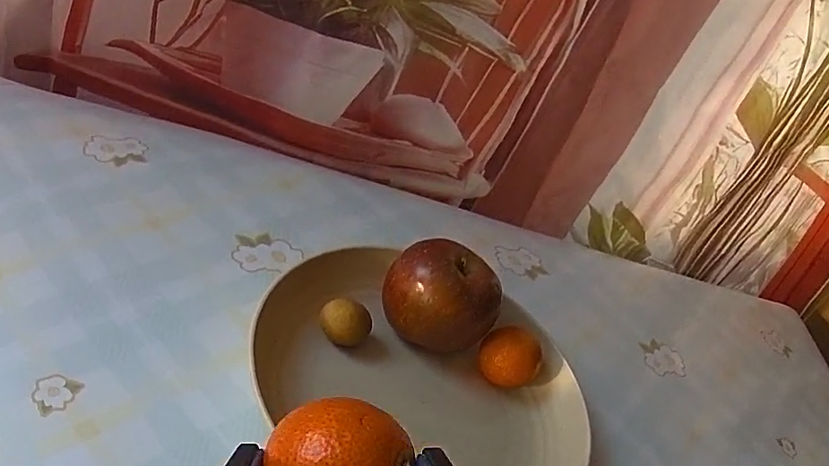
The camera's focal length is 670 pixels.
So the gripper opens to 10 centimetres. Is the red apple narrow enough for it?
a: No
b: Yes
b
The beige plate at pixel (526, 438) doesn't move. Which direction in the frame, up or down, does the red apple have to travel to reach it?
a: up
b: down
b
